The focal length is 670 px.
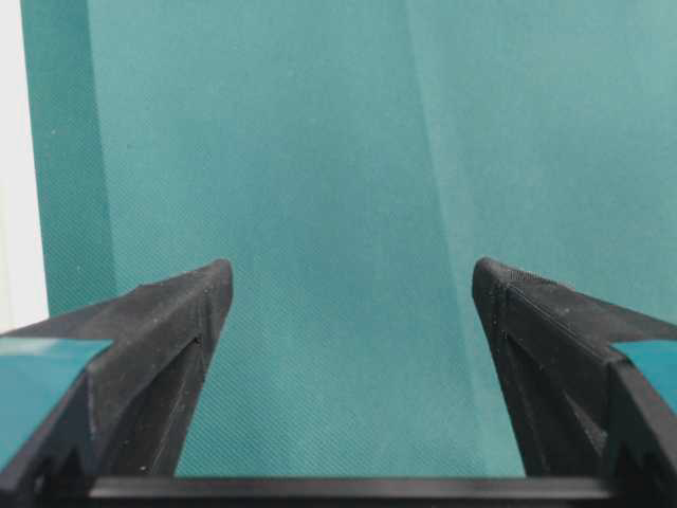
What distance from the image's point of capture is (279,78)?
10.59 inches

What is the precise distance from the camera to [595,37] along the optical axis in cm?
26.9

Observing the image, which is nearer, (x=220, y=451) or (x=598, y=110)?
(x=220, y=451)

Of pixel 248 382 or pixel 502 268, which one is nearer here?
pixel 502 268

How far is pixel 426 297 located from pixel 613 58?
0.123 meters

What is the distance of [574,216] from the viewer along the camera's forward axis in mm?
253

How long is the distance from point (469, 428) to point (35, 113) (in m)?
0.206

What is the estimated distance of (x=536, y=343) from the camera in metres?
0.120

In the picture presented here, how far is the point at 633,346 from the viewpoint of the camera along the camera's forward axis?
99mm

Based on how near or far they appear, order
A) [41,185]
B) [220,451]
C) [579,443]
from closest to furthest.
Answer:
[579,443], [220,451], [41,185]

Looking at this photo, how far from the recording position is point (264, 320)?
0.815 feet

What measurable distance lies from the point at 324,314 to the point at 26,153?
11.5cm

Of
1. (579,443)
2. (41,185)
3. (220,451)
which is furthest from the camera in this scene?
(41,185)

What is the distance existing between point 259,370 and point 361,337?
3.9 cm

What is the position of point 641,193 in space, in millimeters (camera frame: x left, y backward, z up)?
(-119, -255, 21)

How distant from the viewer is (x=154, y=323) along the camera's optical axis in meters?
0.119

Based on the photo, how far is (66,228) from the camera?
10.12 inches

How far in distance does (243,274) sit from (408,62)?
10.7 cm

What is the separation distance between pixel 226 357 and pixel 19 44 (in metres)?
0.130

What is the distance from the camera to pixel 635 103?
0.861 feet

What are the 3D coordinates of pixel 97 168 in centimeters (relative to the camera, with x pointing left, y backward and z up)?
(9.0, -26.2, 3.1)

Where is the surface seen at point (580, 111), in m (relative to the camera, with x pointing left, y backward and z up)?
(-0.098, -0.262, 0.054)

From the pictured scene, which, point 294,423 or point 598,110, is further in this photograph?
point 598,110
